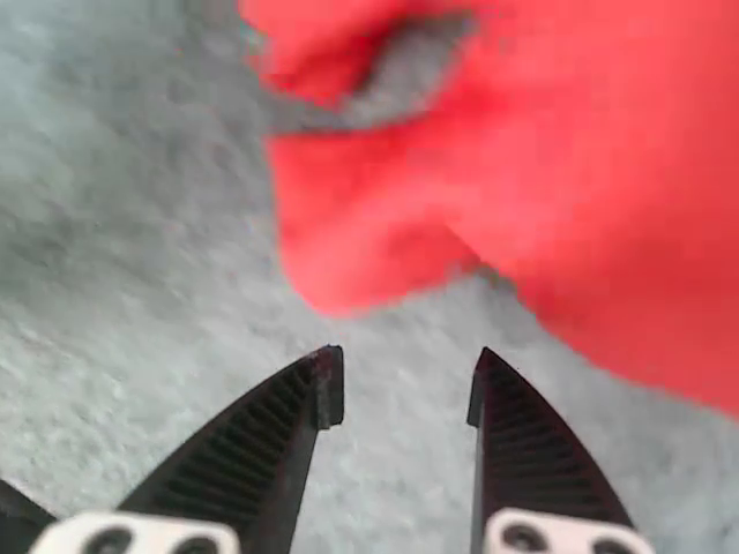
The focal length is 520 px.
**How far from the camera would you say the point at [247, 194] is (metres)? Reply in plain English.**
The depth is 0.159 metres.

**Can you estimate how far the point at [281, 227] is from the point at [127, 211] (metres)? Reply in plain English.**
Looks like 0.048 metres.

**Need depth of the point at [478, 320] from the camera. Use metres. Reply in plain English.**
0.178 metres or so.

**Find the distance between the point at [127, 211] and the camera. Use metres. Reply in plain English.**
The point at [127, 211] sits about 0.163 metres away.

**Camera distance of the point at [80, 299] (metres)? Reply in plain English.**
Close to 0.179 metres.

**The point at [247, 194] is how far from the point at [80, 299] (metres)? Reply in plain English.**
Roughly 0.073 metres.

**how far away is the point at [543, 530] from the camera in this shot
Use metres. Reply in plain English.**
Depth: 0.072 metres.

